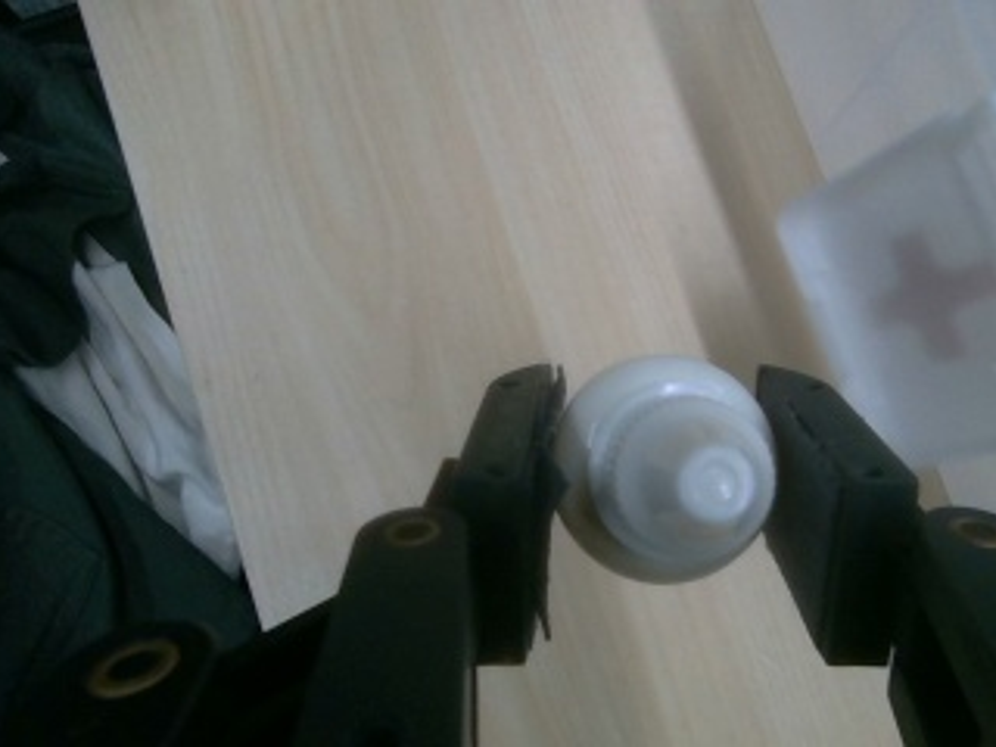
Q: To grasp the small white bottle at x=664, y=487, what opening width is needed?
Options: 4.8 centimeters | 8.7 centimeters | 15.7 centimeters | 2.7 centimeters
A: 2.7 centimeters
Q: Depth of the small white bottle at x=664, y=487 from the viewer?
Options: 4.9 centimeters | 7.7 centimeters | 3.2 centimeters
A: 7.7 centimeters
Q: Give me the direct distance from the small white bottle at x=664, y=487 to the faded red cross at x=929, y=294.
Options: 10.4 centimeters | 5.9 centimeters
A: 10.4 centimeters
